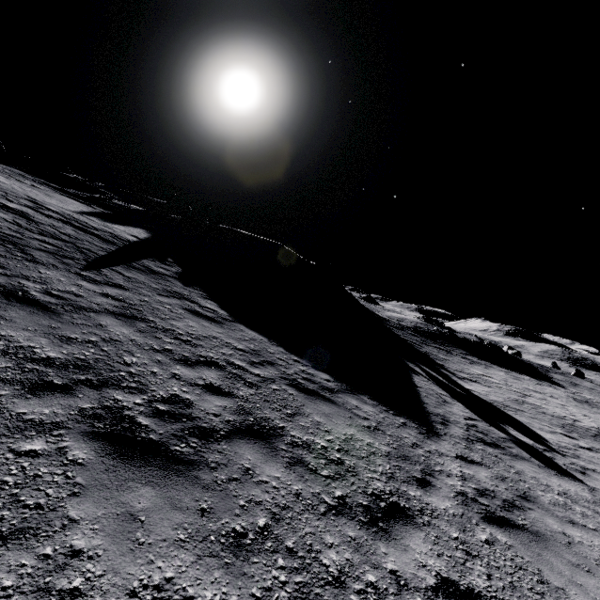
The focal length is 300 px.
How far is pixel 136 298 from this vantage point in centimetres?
810

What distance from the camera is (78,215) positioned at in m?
16.5

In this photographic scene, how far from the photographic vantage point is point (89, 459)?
10.00 feet

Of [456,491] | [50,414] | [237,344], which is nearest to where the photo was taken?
[50,414]

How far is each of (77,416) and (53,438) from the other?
0.42 metres

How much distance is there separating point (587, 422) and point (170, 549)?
24159 mm

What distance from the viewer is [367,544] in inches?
136

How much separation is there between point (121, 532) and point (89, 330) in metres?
4.01

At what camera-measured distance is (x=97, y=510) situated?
2613 millimetres

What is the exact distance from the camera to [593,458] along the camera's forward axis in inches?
428

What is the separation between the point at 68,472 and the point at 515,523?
6585mm

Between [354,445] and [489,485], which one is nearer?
[354,445]

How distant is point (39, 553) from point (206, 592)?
1.26 meters

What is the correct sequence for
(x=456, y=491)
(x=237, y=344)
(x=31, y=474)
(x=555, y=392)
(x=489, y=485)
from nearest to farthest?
(x=31, y=474) → (x=456, y=491) → (x=489, y=485) → (x=237, y=344) → (x=555, y=392)

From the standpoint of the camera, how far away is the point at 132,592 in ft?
7.12

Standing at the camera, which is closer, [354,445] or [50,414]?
[50,414]

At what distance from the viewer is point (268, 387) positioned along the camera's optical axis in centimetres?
631

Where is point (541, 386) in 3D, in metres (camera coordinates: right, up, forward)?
(23.53, -8.45, 29.35)

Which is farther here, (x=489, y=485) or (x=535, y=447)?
(x=535, y=447)

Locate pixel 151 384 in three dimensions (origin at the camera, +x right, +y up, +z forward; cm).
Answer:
(-233, -133, 472)

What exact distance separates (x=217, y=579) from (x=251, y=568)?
1.07 ft

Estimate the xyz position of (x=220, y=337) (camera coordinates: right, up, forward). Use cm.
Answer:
(-211, -100, 800)

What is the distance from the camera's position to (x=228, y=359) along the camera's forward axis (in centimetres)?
684
